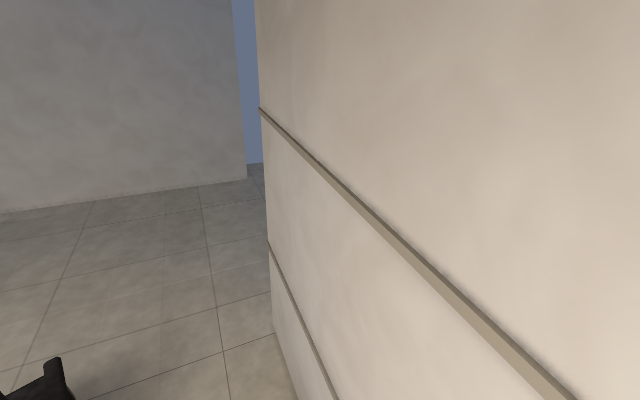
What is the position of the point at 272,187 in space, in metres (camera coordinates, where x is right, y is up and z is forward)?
(-0.297, 0.078, 1.746)

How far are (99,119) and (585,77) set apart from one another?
5.123 m

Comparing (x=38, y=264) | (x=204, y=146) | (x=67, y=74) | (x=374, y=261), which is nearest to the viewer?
(x=374, y=261)

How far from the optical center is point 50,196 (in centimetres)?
418.1

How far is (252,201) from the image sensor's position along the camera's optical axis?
4.657m

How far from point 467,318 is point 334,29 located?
75.3cm

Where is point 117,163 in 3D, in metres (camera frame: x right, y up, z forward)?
(-3.140, 0.566, 4.334)

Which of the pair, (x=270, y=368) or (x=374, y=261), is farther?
(x=270, y=368)

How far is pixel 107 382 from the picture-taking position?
2205 mm

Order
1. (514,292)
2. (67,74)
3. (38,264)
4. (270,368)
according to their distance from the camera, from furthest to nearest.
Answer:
(67,74) > (38,264) > (270,368) > (514,292)

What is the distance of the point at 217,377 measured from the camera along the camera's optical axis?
89.63 inches

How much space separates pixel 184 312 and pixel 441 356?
282.8 cm

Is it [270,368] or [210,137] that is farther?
[210,137]

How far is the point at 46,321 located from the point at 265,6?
3.365 metres

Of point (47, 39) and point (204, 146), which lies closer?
point (47, 39)

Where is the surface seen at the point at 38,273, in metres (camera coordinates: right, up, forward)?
(-3.140, -0.820, 3.117)

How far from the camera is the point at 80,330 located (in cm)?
256.6

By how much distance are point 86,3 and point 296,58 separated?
4051 millimetres

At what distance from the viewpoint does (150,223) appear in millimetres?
4004

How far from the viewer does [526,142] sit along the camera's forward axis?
1.207 feet

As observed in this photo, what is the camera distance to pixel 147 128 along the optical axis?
427.2 cm

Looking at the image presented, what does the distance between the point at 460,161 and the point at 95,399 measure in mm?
2971

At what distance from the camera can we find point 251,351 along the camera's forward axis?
247.5cm
